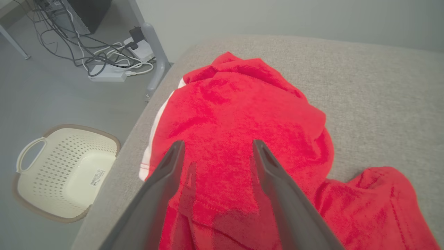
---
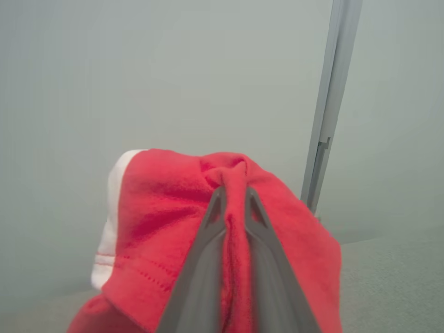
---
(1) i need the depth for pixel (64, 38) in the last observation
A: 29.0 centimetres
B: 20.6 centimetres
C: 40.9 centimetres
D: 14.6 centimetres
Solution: C
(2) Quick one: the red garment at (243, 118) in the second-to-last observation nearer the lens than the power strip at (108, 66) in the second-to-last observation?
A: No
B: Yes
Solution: B
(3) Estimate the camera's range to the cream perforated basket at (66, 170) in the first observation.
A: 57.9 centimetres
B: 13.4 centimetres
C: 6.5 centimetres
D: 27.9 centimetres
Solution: A
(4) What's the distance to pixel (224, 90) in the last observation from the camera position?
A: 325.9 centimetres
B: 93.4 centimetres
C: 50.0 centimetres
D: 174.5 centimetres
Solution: C
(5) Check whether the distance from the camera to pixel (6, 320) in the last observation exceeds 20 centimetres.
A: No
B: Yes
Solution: B
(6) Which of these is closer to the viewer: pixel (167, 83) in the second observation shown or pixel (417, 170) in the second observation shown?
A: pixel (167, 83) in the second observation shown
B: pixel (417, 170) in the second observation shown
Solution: A
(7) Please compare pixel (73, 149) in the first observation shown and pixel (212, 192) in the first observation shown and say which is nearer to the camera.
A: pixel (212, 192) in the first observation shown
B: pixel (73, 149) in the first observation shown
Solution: A
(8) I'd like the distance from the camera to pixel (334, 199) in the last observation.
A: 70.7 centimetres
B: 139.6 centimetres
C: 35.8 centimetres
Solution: A
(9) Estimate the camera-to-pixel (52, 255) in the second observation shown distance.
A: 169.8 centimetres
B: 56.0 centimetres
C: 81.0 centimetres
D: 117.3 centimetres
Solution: B
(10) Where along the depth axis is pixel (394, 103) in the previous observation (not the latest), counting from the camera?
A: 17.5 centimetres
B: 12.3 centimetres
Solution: A
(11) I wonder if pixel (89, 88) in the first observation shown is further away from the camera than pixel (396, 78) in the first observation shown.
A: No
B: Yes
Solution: B
